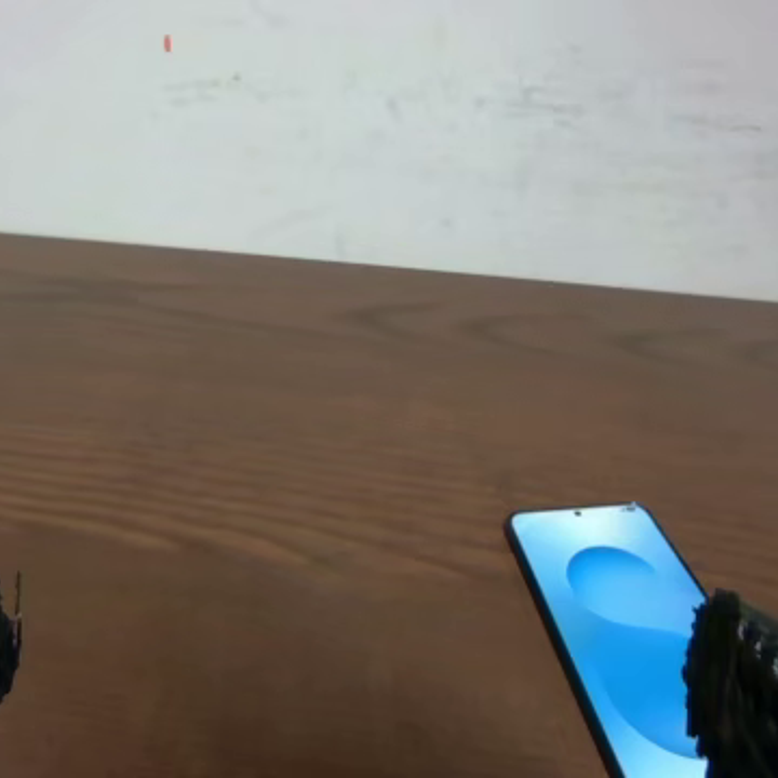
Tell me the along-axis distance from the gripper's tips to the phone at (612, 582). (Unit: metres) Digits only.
0.171
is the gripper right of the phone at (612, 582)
no
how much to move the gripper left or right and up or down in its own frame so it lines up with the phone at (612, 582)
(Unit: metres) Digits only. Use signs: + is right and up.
[0.116, -0.141]
